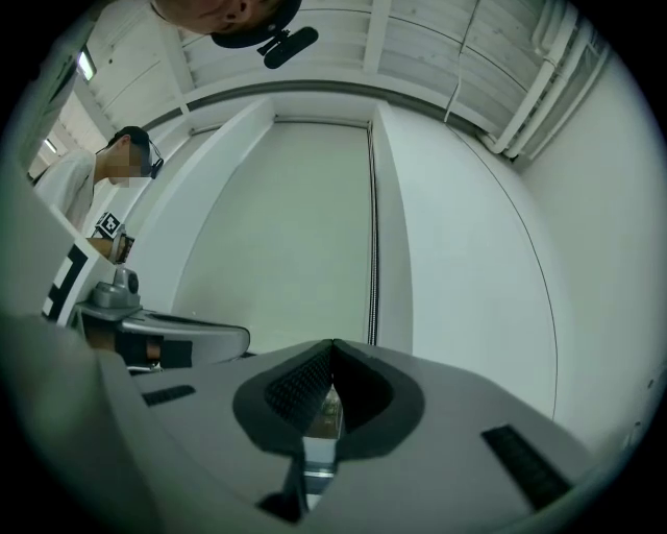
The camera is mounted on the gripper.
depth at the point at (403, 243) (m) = 0.37
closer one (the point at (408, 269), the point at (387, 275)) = point at (408, 269)
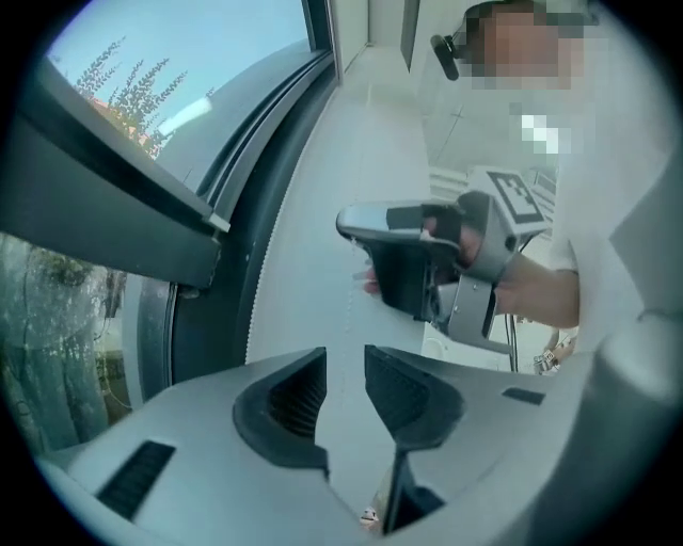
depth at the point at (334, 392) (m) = 0.18
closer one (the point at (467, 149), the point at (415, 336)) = point at (415, 336)
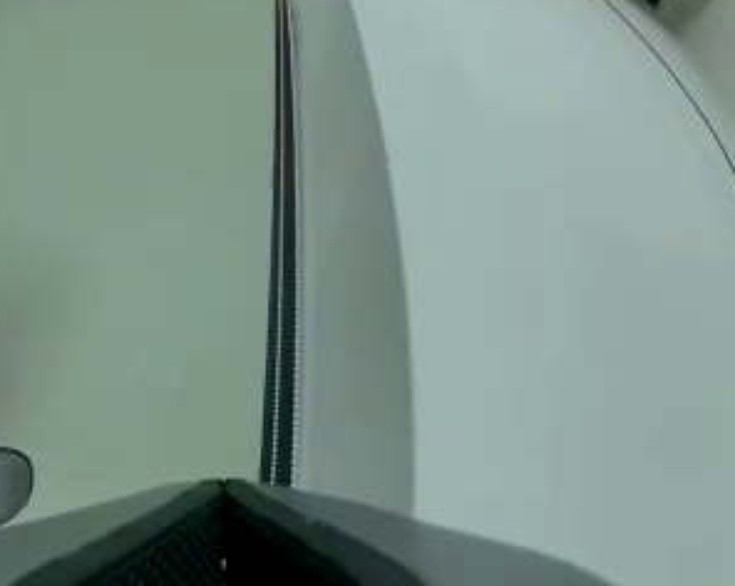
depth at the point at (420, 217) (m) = 0.21
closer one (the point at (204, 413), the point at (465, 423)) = point at (465, 423)
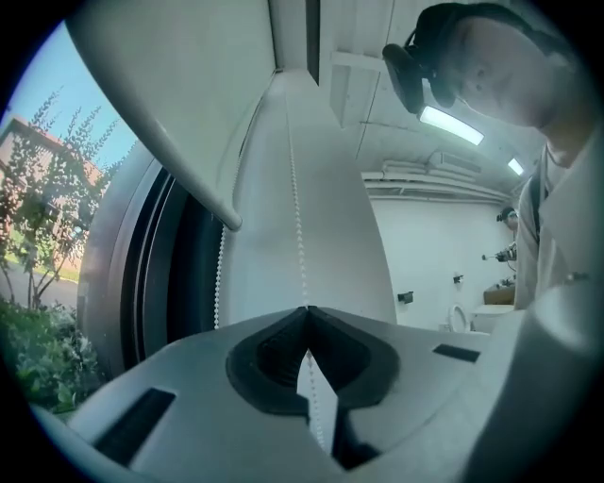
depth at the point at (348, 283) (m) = 0.16
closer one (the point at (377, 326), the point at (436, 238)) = point at (377, 326)
